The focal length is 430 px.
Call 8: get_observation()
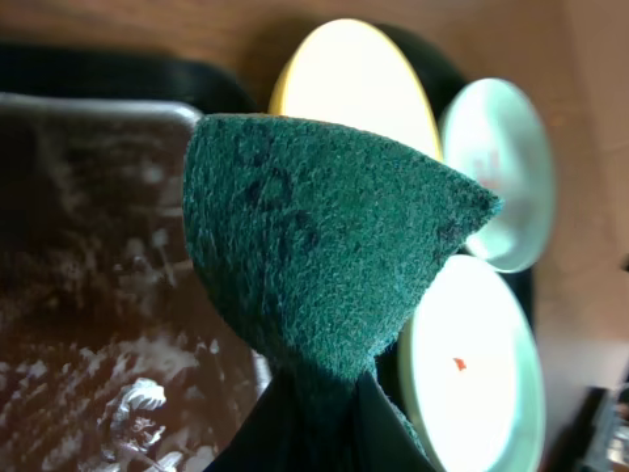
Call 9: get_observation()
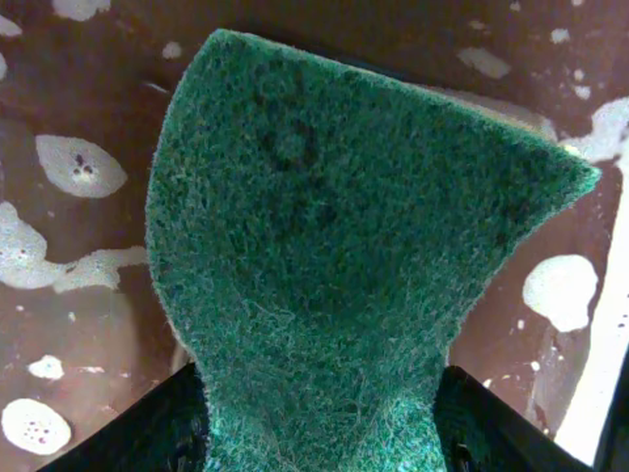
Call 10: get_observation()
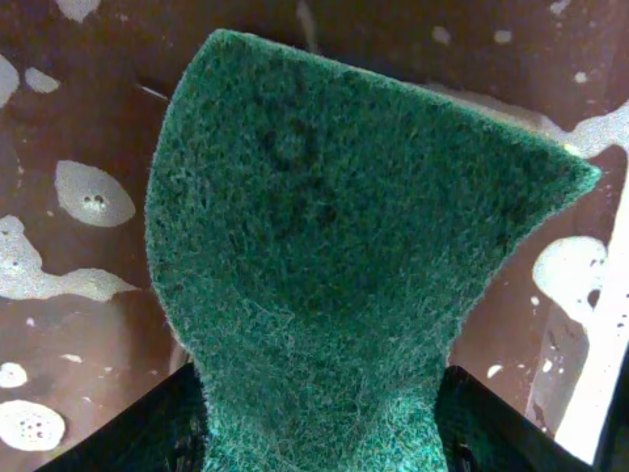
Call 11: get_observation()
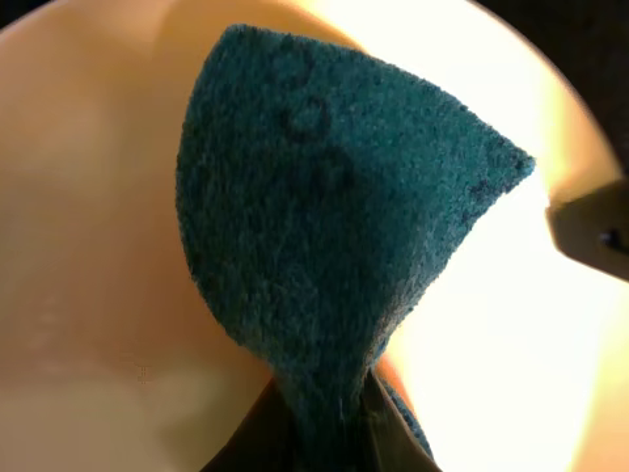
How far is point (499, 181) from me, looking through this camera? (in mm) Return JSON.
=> {"answer_mm": 84}
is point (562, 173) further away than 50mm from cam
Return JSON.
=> {"answer": true}
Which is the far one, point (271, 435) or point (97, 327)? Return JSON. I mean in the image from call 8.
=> {"answer": "point (97, 327)"}
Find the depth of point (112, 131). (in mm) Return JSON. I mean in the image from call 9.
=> {"answer_mm": 84}
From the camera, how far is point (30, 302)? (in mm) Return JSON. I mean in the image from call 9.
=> {"answer_mm": 94}
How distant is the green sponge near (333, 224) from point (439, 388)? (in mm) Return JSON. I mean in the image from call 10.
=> {"answer_mm": 41}
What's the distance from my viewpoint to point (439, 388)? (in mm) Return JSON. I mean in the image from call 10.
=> {"answer_mm": 85}
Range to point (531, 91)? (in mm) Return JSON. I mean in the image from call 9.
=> {"answer_mm": 84}
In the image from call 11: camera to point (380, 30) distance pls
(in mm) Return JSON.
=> {"answer_mm": 109}
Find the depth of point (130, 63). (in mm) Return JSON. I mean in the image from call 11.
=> {"answer_mm": 94}
